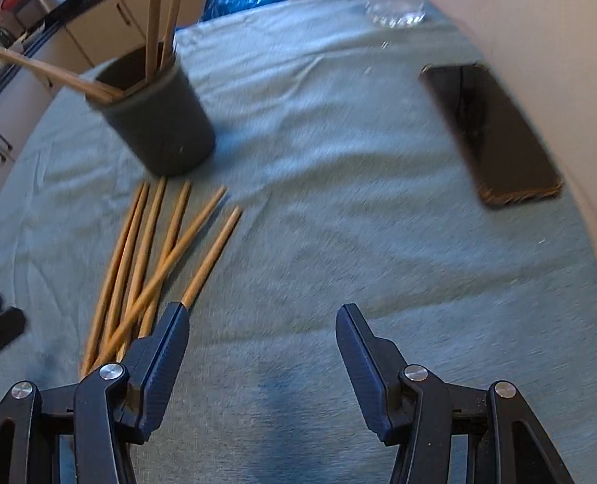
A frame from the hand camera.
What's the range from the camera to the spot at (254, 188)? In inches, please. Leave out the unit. 9.5
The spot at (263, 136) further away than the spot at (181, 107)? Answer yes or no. yes
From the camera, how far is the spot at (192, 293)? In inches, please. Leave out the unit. 8.0
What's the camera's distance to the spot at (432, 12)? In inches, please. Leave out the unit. 12.9
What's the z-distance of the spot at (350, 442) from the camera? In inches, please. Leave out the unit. 5.9
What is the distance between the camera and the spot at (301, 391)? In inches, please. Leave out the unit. 6.6
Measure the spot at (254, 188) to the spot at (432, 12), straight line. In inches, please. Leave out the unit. 14.3
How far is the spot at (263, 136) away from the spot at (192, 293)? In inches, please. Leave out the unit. 5.7
